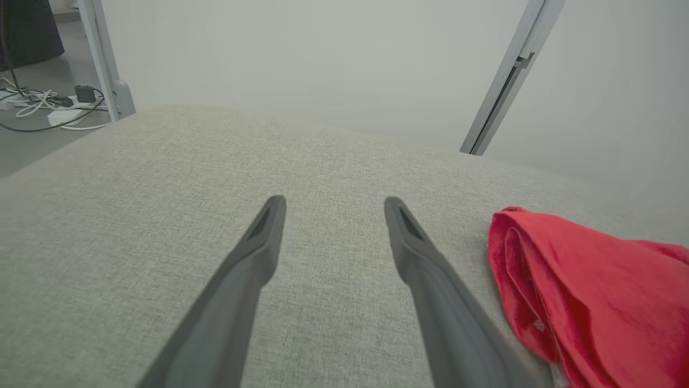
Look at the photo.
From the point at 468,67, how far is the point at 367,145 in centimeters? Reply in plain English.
I get 39.9 centimeters.
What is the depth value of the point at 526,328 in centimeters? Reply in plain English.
Its depth is about 16.1 centimeters.
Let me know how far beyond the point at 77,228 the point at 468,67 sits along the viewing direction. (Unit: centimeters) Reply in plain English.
My estimate is 41.3 centimeters.
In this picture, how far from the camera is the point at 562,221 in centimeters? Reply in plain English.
It's about 19.5 centimeters away.
